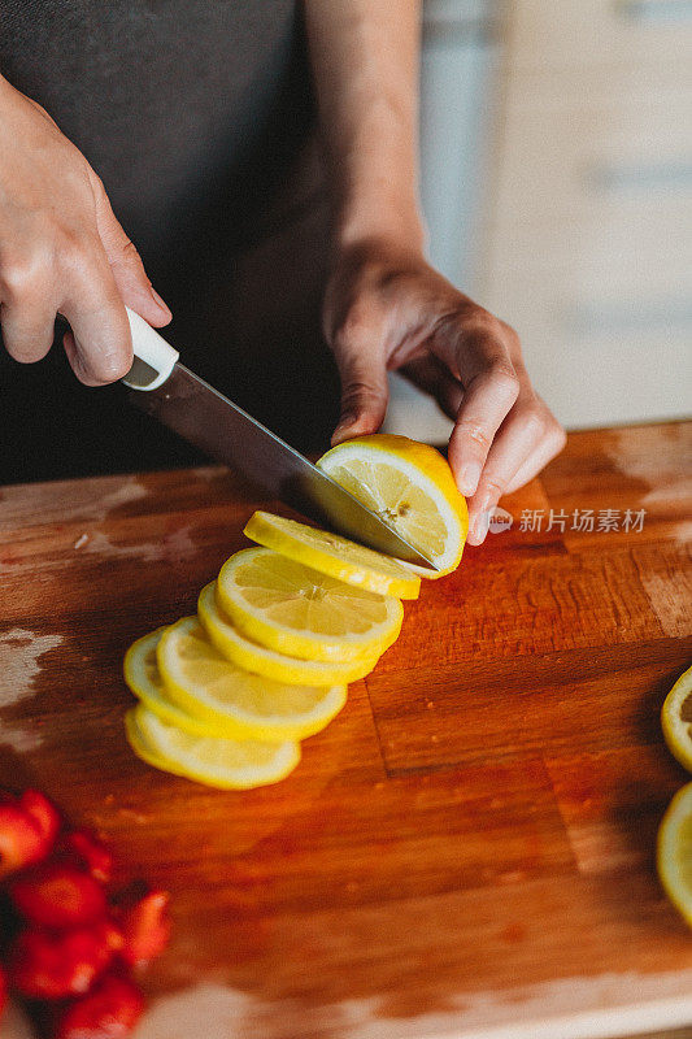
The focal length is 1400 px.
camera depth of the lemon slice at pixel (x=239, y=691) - 44.4 cm
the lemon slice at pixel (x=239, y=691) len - 5.8 cm
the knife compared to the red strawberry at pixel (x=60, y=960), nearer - the red strawberry
